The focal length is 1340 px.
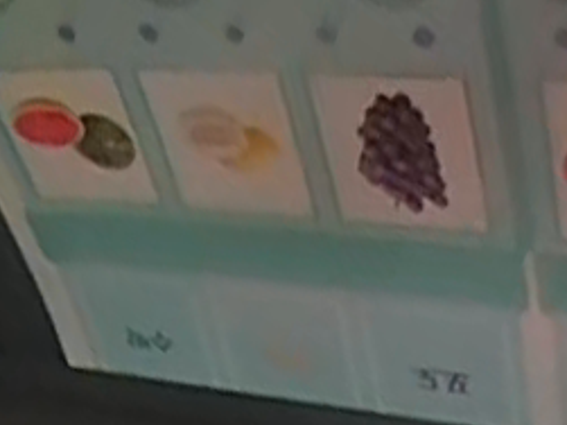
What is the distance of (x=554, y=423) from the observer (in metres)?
0.541

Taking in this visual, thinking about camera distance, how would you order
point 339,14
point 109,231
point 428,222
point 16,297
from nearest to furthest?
1. point 339,14
2. point 428,222
3. point 109,231
4. point 16,297

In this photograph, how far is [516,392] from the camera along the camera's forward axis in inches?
21.25

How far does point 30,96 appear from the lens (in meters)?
0.544

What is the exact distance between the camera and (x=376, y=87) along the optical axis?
0.475m

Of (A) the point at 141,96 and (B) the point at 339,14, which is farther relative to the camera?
(A) the point at 141,96

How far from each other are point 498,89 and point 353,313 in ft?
0.448

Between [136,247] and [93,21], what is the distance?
0.382ft

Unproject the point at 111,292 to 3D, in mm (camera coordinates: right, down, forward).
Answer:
(-78, 36, 609)

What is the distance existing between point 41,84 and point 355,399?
188 millimetres

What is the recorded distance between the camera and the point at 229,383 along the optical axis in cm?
61.0

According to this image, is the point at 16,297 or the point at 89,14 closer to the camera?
the point at 89,14

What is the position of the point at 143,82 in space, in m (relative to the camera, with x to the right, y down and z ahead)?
(-0.054, -0.050, 0.518)

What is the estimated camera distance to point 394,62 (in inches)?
18.31

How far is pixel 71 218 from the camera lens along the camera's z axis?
0.586 m

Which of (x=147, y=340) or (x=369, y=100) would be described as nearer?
(x=369, y=100)

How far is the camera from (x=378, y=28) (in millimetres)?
458

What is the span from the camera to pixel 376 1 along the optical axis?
0.451 m

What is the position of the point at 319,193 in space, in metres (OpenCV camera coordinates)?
(0.014, -0.007, 0.520)

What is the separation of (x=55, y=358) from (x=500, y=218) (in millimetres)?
260

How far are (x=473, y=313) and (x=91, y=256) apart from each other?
0.583 ft

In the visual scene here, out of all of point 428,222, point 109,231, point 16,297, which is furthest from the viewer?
point 16,297
